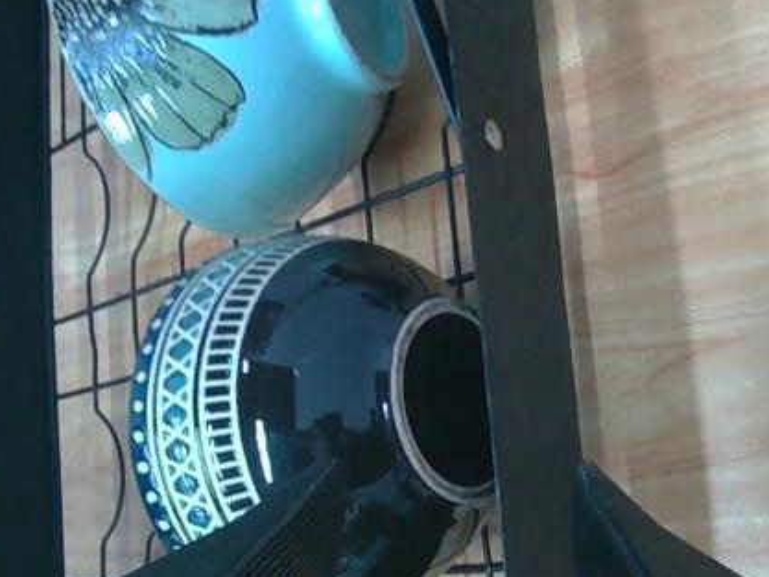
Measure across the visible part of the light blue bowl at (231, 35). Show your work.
Physical span ~ 8.9 cm
Edge pixels: (78, 86), (395, 86)
Span in the image = 395 - 78 = 317 px
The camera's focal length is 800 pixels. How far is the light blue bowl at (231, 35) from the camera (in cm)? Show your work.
Depth = focal length * physical span / span in the image = 800 * 8.9 / 317 = 22.5 cm
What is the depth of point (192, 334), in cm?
18.8
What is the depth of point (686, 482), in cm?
23.6
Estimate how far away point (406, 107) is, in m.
0.303
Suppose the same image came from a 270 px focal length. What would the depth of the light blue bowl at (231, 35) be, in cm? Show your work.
Depth = focal length * physical span / span in the image = 270 * 8.9 / 317 = 7.6 cm
